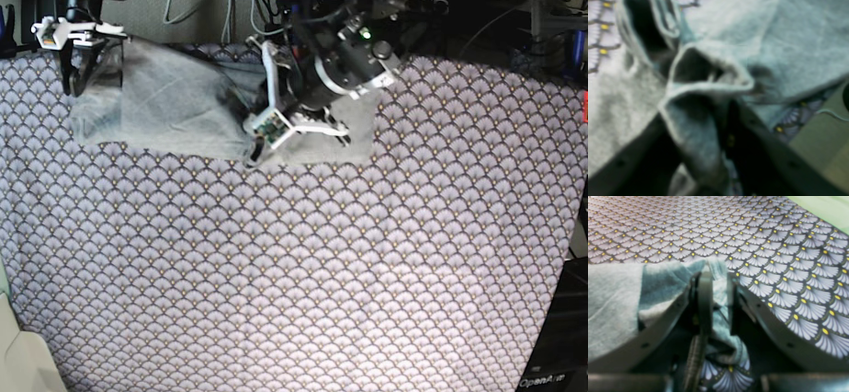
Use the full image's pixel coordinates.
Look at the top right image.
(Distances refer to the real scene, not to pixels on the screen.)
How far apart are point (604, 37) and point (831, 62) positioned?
0.245 meters

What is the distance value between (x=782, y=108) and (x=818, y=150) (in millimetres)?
872

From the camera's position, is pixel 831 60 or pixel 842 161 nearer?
pixel 831 60

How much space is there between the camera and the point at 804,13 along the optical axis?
19.9 centimetres

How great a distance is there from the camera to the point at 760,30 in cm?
18.7

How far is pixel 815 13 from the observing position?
202 mm

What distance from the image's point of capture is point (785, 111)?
0.630ft

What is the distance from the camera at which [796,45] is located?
19.5cm

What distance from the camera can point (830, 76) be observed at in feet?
0.647

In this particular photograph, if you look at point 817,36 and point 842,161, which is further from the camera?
point 842,161

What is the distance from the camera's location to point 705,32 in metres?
0.186

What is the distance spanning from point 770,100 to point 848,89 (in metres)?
1.000

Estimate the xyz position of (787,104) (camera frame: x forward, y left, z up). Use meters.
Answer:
(0.190, -0.068, -0.006)

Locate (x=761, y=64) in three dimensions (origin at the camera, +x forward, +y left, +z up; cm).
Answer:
(17.4, -3.9, 3.0)

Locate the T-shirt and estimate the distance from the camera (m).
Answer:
[793,30], 0.195 m

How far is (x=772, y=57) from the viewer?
0.598ft

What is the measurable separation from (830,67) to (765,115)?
0.284 ft
